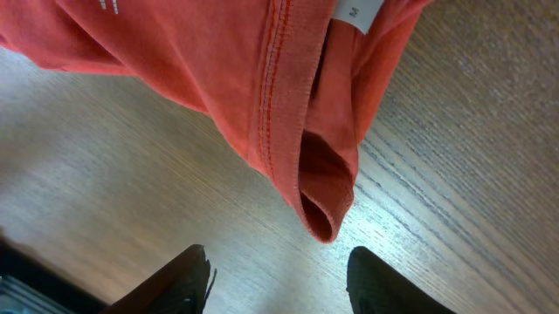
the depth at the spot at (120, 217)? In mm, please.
About 235 millimeters.
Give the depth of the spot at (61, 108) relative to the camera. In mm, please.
About 192 millimeters.
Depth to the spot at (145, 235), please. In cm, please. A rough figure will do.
About 24 centimeters.
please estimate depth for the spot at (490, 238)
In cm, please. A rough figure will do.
About 16 centimeters.
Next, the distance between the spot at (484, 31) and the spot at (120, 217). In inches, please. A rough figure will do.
About 11 inches.
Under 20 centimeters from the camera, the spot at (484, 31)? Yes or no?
Yes.
